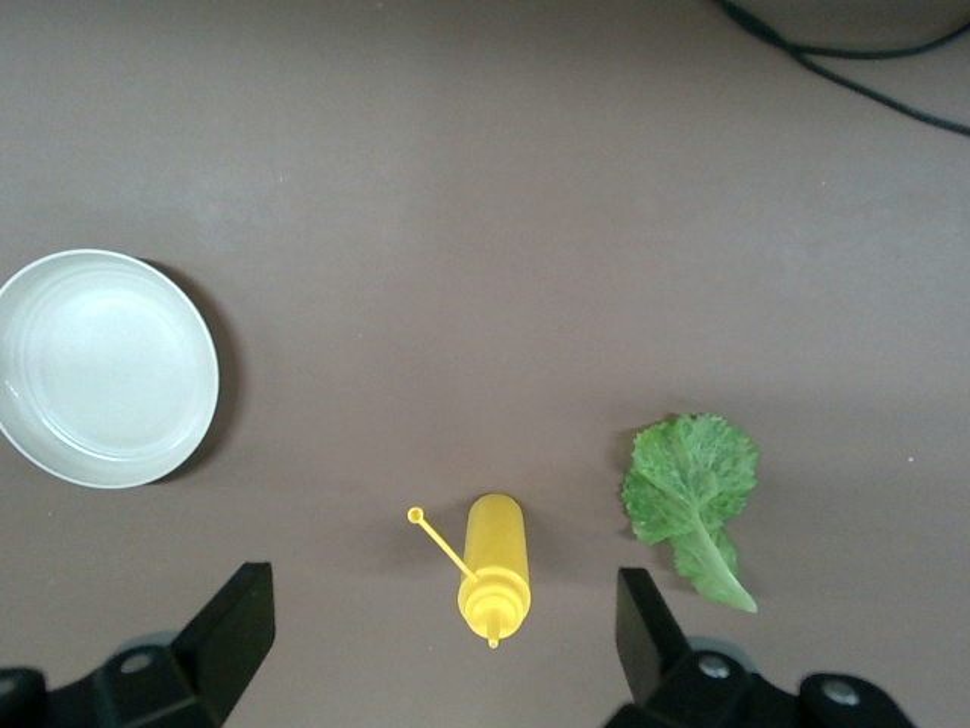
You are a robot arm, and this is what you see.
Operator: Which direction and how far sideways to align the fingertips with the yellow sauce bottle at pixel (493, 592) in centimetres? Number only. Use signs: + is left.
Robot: -1.5
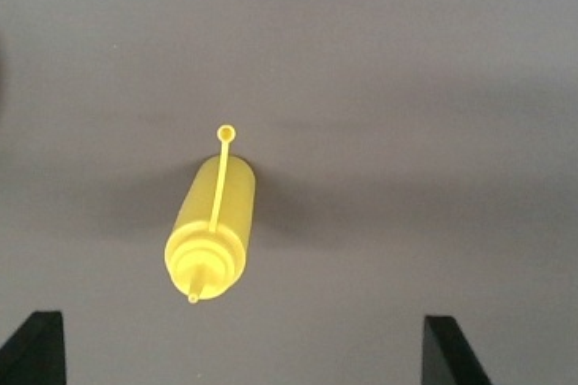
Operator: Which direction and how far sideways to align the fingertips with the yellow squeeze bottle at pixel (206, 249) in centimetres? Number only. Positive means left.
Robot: 3.4
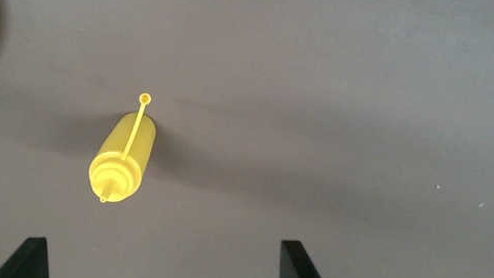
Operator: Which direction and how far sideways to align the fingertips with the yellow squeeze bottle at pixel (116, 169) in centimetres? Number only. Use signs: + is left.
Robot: 5.4
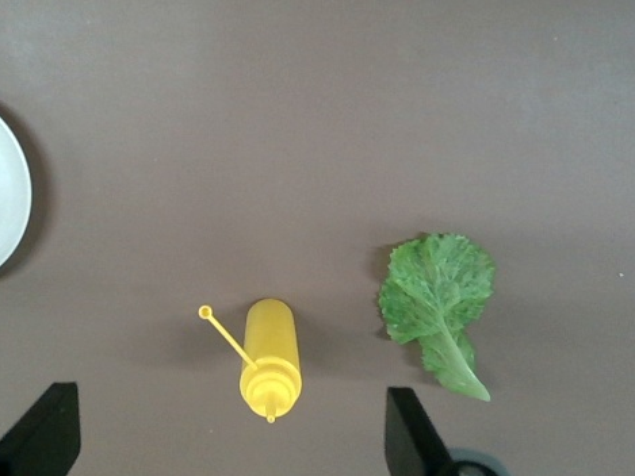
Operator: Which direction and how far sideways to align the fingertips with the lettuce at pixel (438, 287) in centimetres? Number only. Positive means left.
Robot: -17.7
